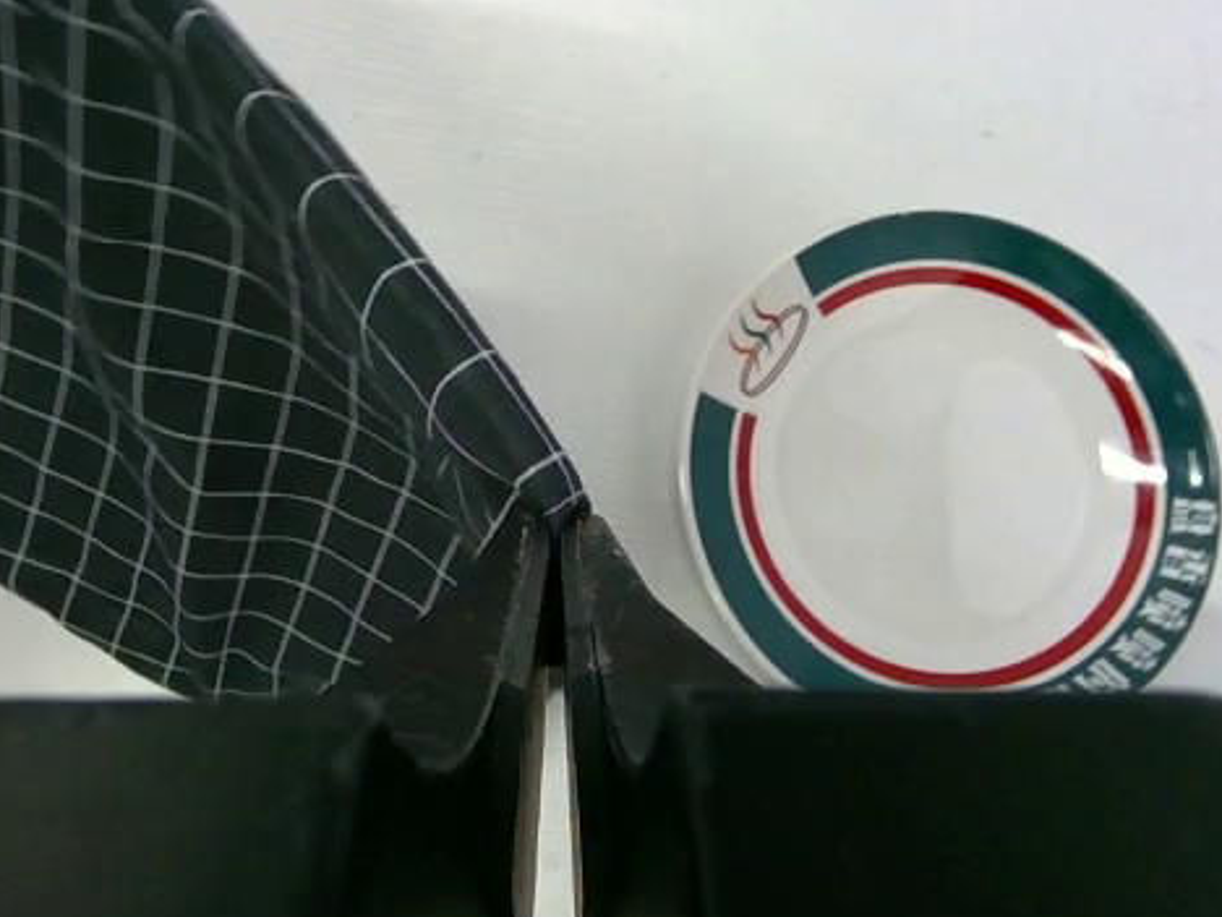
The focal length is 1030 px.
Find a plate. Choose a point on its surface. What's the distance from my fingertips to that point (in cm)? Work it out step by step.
Where the fingertips would meet: at (552, 532), depth ≈ 14.9 cm
Plate: at (954, 484), depth ≈ 39.1 cm
Ahead = object depth − fingertip depth = 39.1 − 14.9 = 24.2 cm
Right of the fingertips ≈ 15.3 cm
Down from the fingertips ≈ 1.6 cm
Total distance = √(ahead² + right² + down²) = √(24.2² + 15.3² + 1.6²) = 28.7 cm
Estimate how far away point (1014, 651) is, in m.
0.379
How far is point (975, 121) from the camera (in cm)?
42.1
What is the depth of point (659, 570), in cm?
38.4
